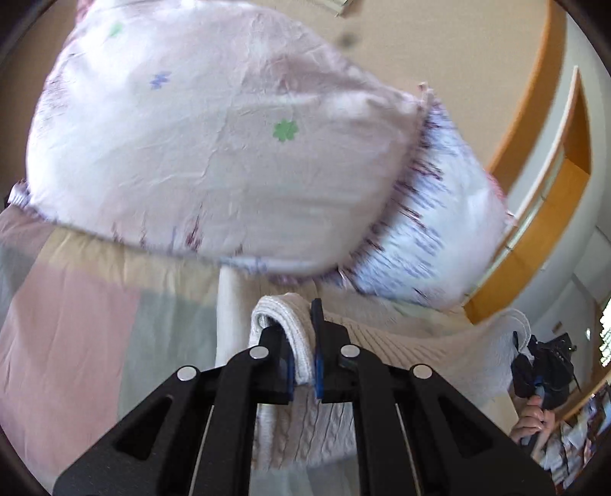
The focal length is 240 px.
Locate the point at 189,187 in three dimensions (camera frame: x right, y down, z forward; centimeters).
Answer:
(-11.3, -6.2, 20.1)

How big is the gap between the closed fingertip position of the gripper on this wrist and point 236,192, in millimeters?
147

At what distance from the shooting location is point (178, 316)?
21.5cm

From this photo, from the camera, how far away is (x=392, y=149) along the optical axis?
27.0 centimetres

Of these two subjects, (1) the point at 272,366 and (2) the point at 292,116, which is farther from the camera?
(2) the point at 292,116

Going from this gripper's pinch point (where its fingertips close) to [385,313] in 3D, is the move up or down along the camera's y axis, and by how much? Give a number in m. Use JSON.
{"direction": "down", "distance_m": 0.084}

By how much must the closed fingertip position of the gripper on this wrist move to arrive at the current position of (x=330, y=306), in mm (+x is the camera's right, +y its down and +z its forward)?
(38, 50, 229)

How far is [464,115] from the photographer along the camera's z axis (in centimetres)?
35.5

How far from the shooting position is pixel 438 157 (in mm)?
338

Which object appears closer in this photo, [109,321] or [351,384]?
[351,384]

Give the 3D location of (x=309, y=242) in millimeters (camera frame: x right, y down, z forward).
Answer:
(3, -11, 278)

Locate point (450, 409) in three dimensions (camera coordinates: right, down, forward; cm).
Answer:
(4.6, 5.0, 5.2)

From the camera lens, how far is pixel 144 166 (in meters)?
0.176

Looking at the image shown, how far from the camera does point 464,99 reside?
1.083ft

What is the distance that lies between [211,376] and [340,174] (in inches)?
9.29

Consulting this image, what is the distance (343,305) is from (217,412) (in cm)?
34.0

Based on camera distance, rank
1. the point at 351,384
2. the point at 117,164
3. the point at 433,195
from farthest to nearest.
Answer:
the point at 433,195
the point at 117,164
the point at 351,384

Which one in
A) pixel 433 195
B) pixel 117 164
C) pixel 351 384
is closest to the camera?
pixel 351 384

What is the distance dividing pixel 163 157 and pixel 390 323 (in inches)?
17.04

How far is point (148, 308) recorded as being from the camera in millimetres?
202

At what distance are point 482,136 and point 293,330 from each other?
0.603 metres

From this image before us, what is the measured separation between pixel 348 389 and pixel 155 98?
10.46 inches

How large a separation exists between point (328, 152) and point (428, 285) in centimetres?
35.1

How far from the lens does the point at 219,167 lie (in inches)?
8.03

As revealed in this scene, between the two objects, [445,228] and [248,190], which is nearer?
[248,190]

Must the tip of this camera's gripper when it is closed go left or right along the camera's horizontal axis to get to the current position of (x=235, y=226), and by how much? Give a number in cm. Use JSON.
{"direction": "left", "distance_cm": 7.3}

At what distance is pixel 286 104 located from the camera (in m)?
0.197
